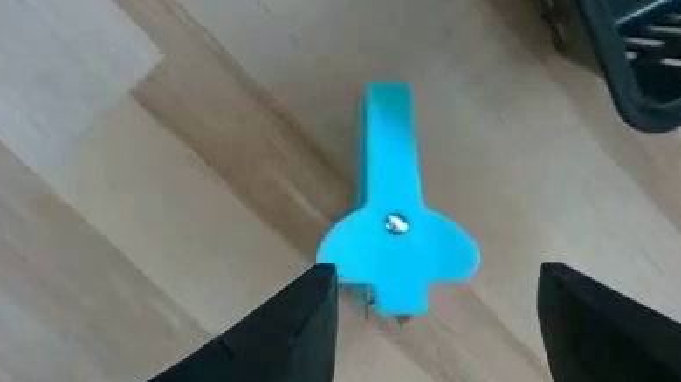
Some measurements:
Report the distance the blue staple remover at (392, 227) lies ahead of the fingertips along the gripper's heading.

2.0 cm.

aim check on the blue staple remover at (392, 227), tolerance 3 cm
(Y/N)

Y.

